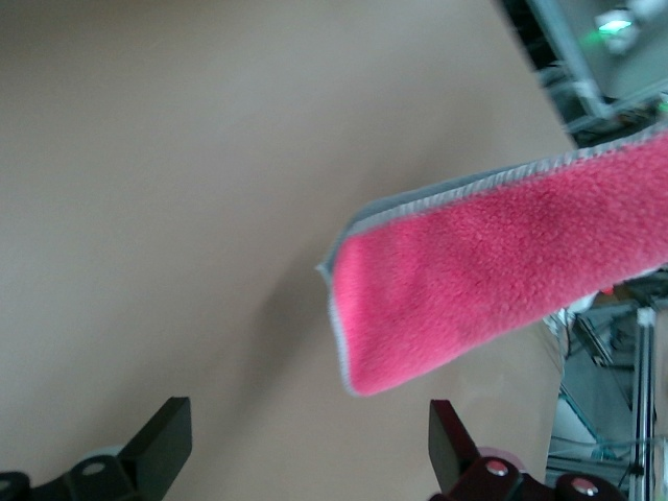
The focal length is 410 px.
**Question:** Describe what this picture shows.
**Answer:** A fluffy pink cloth with a grey edge hangs in view above two black gripper fingers, with a plain beige surface behind it and metal framing at the right.

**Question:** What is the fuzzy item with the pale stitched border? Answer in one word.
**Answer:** Towel

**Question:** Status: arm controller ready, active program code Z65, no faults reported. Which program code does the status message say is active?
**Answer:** The active program code is Z65.

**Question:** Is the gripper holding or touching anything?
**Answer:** No, the black gripper fingers are open and do not appear to be holding anything.

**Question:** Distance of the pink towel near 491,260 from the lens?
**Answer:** roughly 30.5 cm

